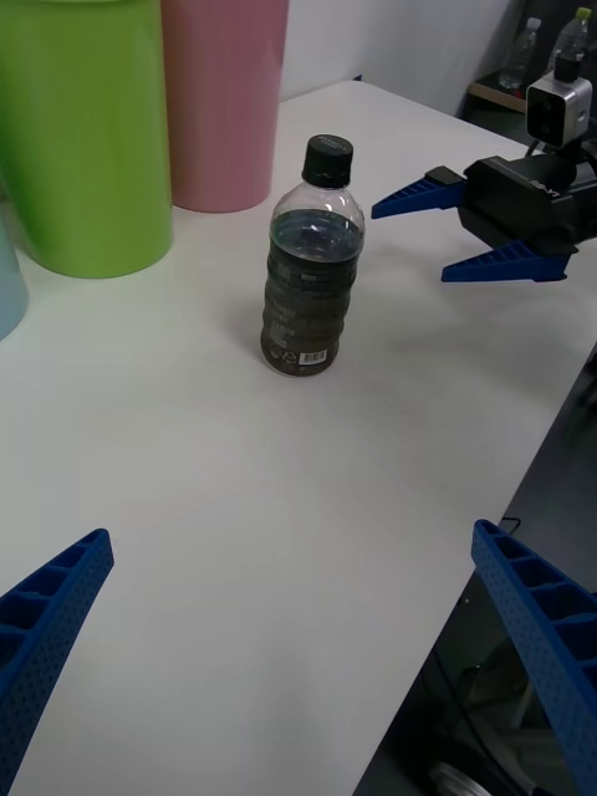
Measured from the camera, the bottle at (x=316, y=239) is 13 inches away.
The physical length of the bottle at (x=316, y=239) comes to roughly 7 inches.
